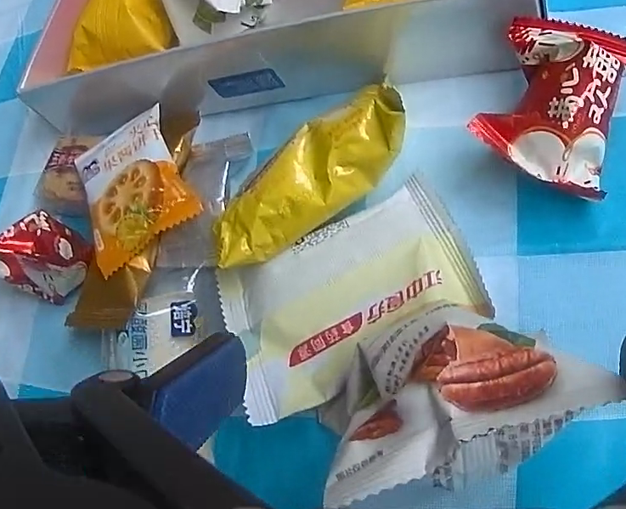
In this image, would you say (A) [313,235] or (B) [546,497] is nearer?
(B) [546,497]

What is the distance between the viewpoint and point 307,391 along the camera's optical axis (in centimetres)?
20.3

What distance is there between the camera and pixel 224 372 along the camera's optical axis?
0.125m

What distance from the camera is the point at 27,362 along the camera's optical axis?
27.7cm

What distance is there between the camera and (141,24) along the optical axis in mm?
284

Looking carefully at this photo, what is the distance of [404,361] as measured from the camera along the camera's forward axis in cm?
15.8

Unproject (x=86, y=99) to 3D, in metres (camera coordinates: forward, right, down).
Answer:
(0.288, -0.112, -0.071)

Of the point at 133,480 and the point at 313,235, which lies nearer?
the point at 133,480

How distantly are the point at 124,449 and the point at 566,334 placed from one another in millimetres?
154

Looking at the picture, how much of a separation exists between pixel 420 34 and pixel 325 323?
0.365ft

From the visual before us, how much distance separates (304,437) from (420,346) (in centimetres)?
7.3

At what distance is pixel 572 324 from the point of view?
0.625 ft

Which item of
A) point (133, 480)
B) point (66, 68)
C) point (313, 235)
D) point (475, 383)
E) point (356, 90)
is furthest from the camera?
point (66, 68)

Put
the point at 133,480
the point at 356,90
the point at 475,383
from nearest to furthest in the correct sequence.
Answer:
the point at 133,480 → the point at 475,383 → the point at 356,90

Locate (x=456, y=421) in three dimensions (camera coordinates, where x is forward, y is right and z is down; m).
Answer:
(0.136, 0.031, 0.038)

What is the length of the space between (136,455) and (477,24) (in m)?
0.195

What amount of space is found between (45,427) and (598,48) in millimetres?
195

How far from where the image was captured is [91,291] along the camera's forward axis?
25.3 cm

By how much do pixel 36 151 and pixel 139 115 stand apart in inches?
3.98

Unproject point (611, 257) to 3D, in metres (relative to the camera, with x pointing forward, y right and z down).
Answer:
(0.193, 0.098, 0.002)

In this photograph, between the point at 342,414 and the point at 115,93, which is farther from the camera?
the point at 115,93

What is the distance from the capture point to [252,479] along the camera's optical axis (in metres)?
0.212

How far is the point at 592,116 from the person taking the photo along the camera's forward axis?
19.0 cm
